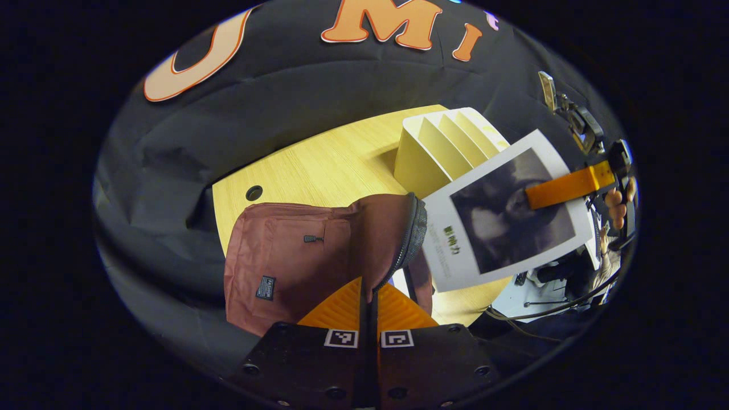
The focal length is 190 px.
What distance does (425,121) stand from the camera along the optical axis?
6.70 inches

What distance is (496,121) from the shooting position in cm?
34.7

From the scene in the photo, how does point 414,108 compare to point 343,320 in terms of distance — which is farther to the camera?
point 414,108

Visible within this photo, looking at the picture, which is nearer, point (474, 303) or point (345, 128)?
point (474, 303)

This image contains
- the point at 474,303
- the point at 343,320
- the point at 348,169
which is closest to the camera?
the point at 343,320

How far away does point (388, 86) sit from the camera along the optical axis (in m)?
0.226

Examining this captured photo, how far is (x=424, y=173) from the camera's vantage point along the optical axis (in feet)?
0.574

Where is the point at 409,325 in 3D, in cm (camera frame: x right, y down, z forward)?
(2.3, 6.6, 7.1)

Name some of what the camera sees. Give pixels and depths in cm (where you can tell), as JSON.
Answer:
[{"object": "tabletop", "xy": [330, 165], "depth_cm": 25.4}, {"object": "book", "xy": [503, 213]}, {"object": "bag", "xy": [296, 257], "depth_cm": 19.3}, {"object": "shelf", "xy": [439, 148], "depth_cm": 17.9}]

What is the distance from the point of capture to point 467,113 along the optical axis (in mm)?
180

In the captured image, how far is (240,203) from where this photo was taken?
0.223 metres

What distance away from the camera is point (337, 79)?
0.176m

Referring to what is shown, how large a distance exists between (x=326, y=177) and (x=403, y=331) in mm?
224

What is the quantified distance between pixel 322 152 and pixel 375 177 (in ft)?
0.316

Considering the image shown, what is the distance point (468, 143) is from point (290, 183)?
239 millimetres

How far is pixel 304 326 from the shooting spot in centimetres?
6.3

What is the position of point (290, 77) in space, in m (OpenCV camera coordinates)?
(-0.082, -0.168, 0.141)

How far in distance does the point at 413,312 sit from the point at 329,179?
209 mm
